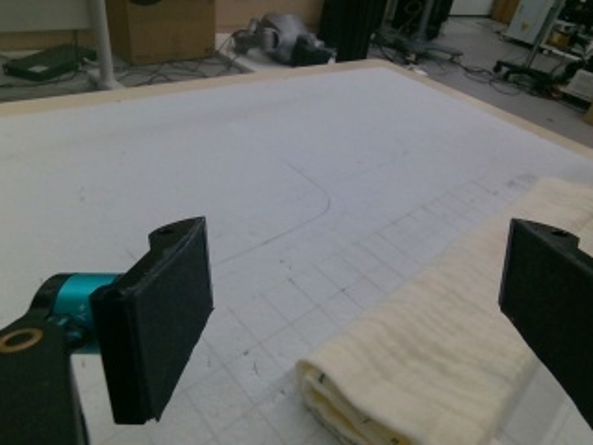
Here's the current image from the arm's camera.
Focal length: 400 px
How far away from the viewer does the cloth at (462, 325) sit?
Somewhere near 188 mm.
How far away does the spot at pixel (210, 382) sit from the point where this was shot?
Looks like 176 mm.
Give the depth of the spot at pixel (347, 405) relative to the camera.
156 mm, roughly.
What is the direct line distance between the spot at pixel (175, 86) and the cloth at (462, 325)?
Around 380 mm, point to point.
